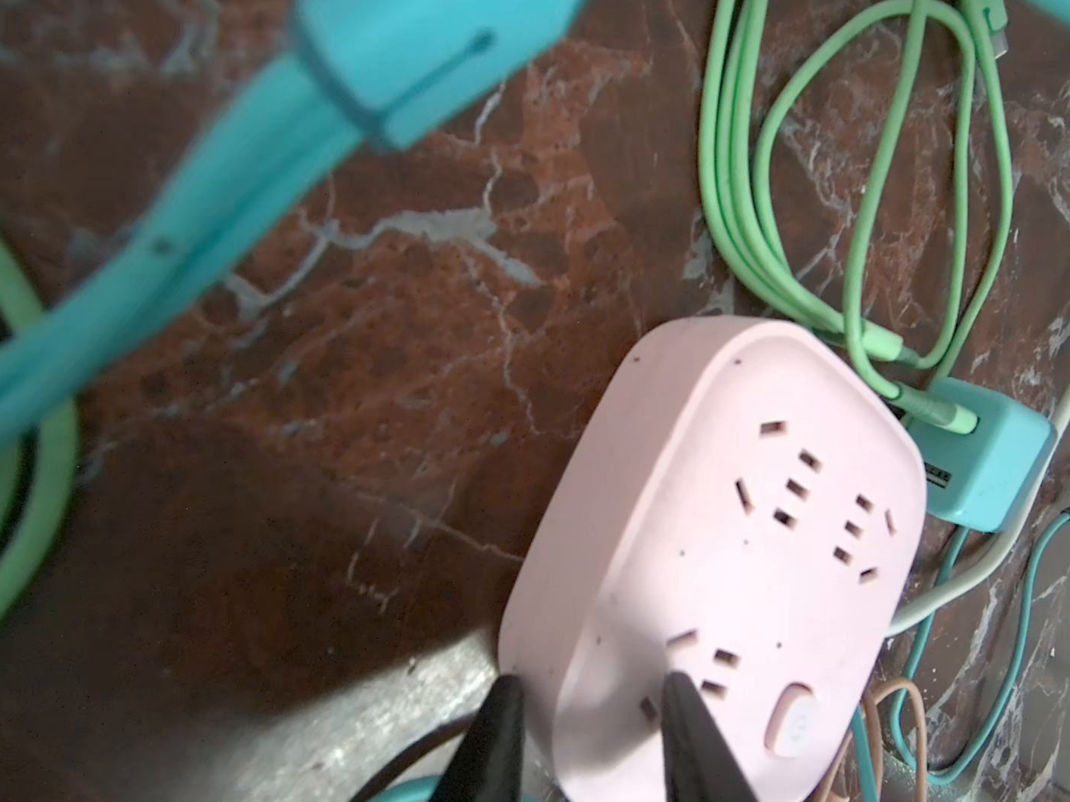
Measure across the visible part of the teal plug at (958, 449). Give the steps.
Actual size ≈ 4.3 cm
Endpoints: (911, 423), (1028, 487)
Apparent size = sqrt((1028 - 911)^2 + (487 - 423)^2) = 133 px
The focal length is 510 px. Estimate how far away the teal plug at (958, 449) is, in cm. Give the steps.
Distance from the camera = focal length * actual size / apparent size = 510 * 4.3 / 133 = 16.5 cm
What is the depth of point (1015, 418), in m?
0.16
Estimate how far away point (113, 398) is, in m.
0.07
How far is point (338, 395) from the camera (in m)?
0.09
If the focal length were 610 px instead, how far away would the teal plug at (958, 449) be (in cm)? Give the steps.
Distance from the camera = focal length * actual size / apparent size = 610 * 4.3 / 133 = 19.7 cm
